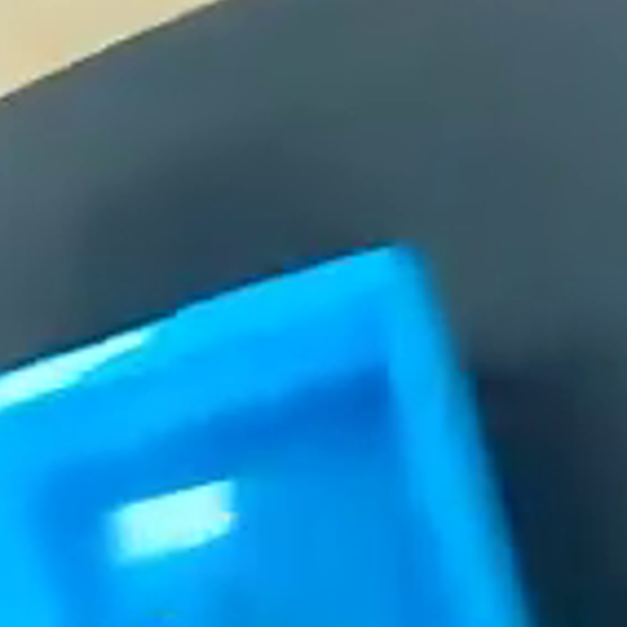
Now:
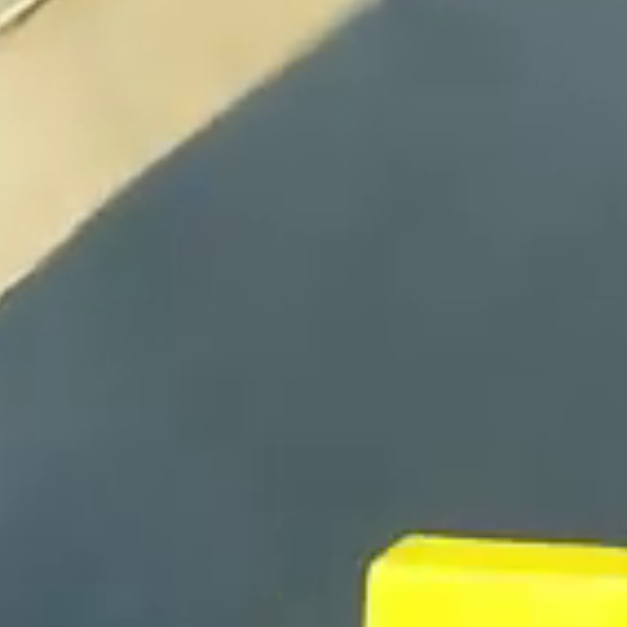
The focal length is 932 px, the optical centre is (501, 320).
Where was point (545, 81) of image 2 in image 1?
out of view
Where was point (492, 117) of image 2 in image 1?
out of view
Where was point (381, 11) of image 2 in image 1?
out of view
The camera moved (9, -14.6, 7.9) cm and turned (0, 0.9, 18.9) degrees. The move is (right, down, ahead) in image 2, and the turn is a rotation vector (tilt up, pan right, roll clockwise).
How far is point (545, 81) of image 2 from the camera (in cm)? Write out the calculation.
Match in image 1: out of view, so can't triangulate
Depth ≈ 27.4 cm
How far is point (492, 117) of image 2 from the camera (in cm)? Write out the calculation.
Match in image 1: out of view, so can't triangulate
Depth ≈ 27.4 cm
